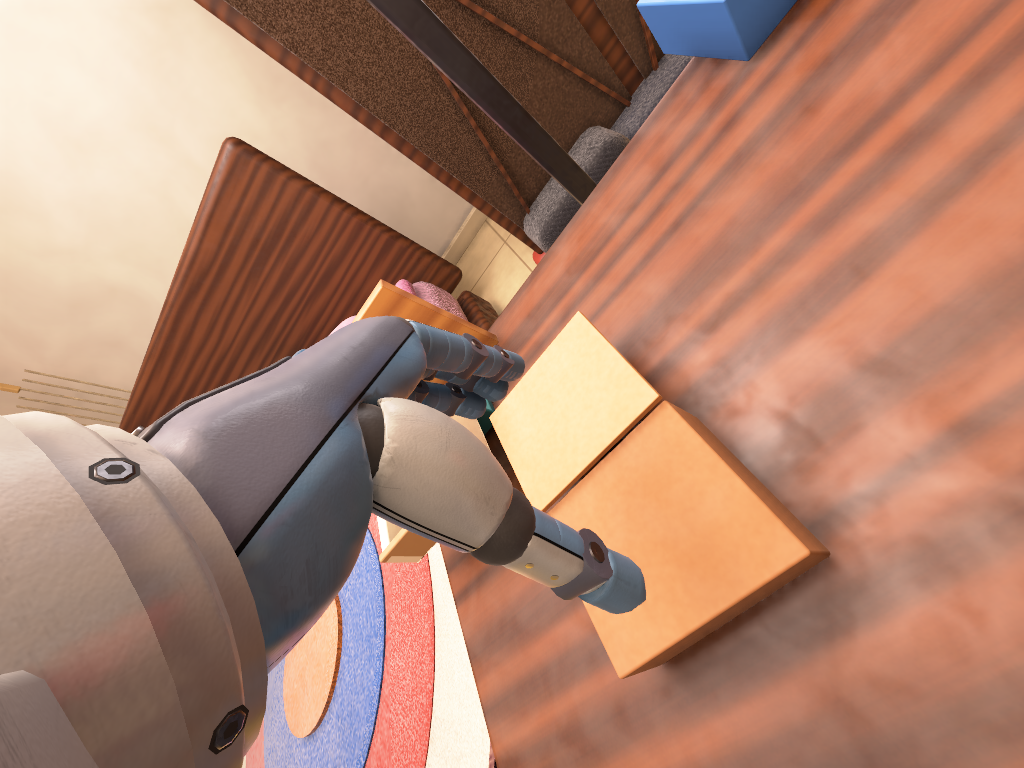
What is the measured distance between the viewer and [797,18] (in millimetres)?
324

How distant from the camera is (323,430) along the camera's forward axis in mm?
67

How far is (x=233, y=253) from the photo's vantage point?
1.451 metres

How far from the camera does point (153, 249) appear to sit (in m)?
1.852

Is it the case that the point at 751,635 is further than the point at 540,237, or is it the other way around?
the point at 540,237

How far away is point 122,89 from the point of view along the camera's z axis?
1504 millimetres

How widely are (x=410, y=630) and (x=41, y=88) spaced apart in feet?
7.447

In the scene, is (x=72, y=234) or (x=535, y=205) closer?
(x=535, y=205)

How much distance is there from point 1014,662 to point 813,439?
114mm

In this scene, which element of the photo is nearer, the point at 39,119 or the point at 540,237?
the point at 540,237

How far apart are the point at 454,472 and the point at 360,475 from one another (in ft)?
0.061

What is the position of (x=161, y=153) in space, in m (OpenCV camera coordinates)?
(-1.474, -0.969, 1.655)

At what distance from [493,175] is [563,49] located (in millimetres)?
387

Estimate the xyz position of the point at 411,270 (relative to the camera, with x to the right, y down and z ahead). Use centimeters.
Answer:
(-44.4, -50.2, 173.9)

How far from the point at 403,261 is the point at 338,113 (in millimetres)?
769

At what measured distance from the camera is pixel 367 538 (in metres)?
1.065

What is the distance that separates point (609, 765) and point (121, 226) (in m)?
2.535

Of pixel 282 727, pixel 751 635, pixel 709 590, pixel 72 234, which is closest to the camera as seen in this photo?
pixel 709 590

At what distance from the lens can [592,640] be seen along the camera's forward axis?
299 mm

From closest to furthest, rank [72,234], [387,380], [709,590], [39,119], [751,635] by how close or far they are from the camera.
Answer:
1. [387,380]
2. [709,590]
3. [751,635]
4. [39,119]
5. [72,234]

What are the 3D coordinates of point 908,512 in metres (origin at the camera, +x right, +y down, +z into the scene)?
(0.201, 0.065, 0.199)

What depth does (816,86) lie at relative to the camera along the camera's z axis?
29.6 centimetres

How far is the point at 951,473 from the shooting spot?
0.633ft
